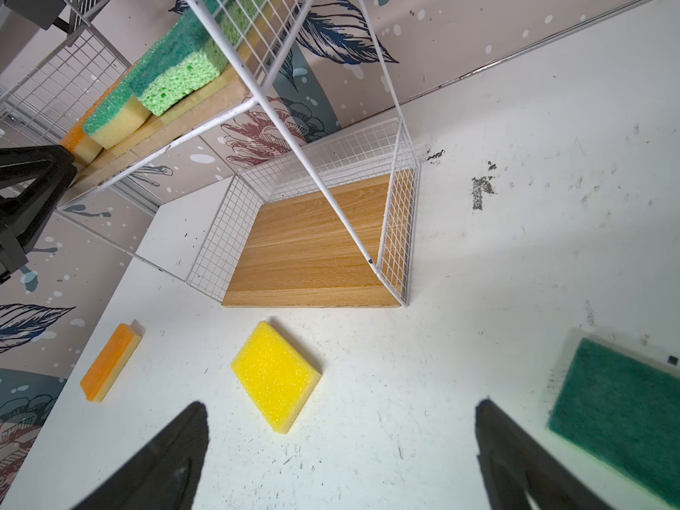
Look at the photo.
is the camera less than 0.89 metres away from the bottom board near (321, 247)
yep
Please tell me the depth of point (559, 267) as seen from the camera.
0.260 metres
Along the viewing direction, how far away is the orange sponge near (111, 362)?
0.524 metres
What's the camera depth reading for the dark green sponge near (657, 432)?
0.175 metres
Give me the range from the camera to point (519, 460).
0.071 metres
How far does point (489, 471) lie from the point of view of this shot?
0.086 metres
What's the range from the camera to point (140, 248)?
0.760 metres
